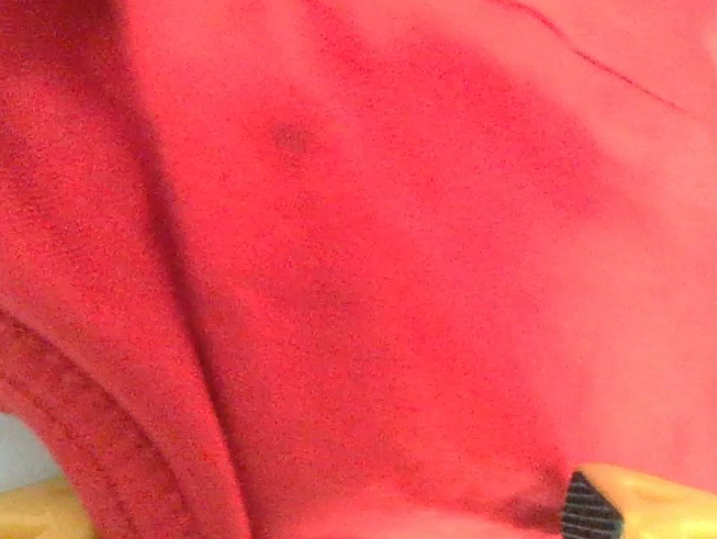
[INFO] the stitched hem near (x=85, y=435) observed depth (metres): 0.074
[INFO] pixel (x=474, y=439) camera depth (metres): 0.097
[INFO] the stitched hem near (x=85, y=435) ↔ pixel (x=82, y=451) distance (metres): 0.002
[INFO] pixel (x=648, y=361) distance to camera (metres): 0.114
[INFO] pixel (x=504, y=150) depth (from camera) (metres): 0.095
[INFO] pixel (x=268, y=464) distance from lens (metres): 0.086
